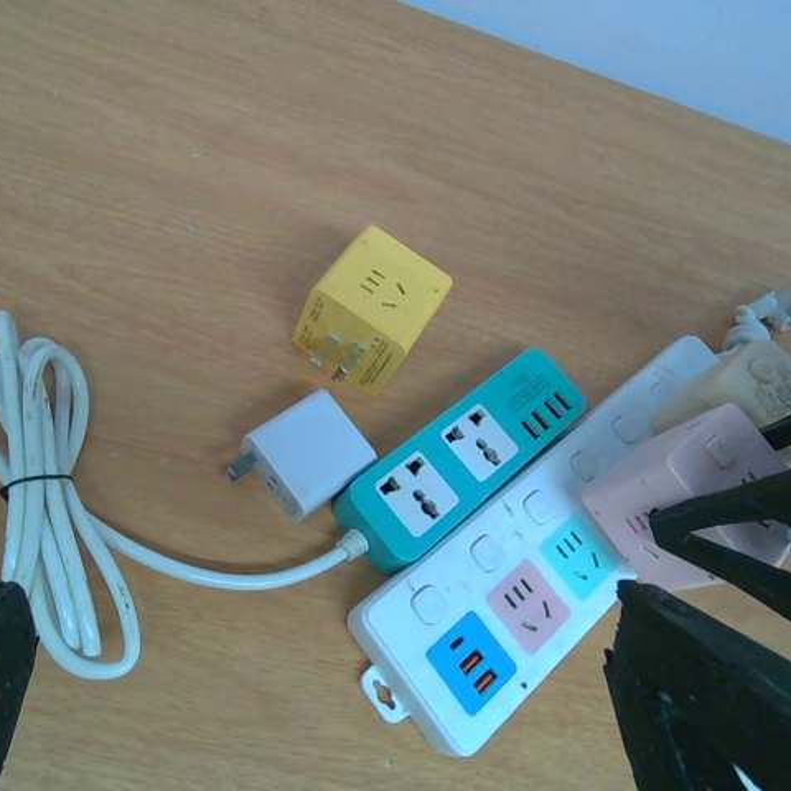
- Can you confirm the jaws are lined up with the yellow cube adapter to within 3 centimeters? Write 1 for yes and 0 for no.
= 0
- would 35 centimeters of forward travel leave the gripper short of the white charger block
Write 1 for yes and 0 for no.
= 0
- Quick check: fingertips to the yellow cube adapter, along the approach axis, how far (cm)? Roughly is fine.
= 25
